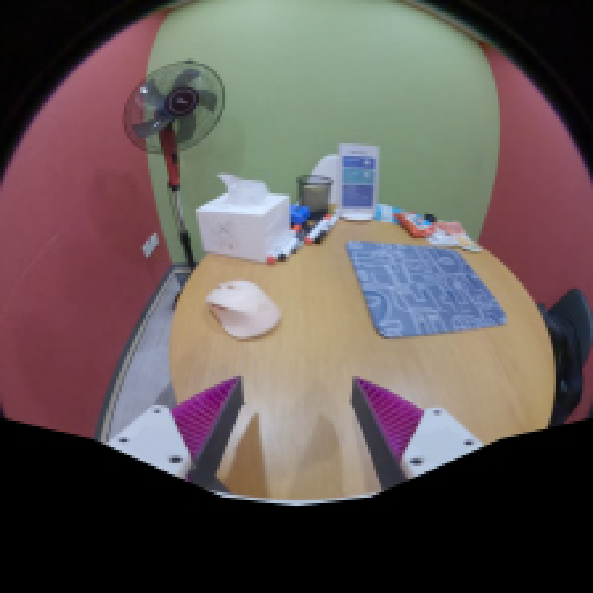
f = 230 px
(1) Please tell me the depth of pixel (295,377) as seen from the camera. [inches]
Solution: The distance from the camera to pixel (295,377) is 9.6 in.
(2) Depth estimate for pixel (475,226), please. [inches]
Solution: The distance between the lens and pixel (475,226) is 52.9 in.
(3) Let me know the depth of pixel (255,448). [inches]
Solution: The z-distance from the camera to pixel (255,448) is 7.1 in.
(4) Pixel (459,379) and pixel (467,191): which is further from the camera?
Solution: As for pixel (459,379) and pixel (467,191), the farther away is pixel (467,191).
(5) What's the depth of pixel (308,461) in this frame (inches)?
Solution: The z-distance from the camera to pixel (308,461) is 6.8 in.
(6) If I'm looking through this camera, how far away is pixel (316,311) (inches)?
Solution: The estimated depth of pixel (316,311) from the camera is 12.7 in.
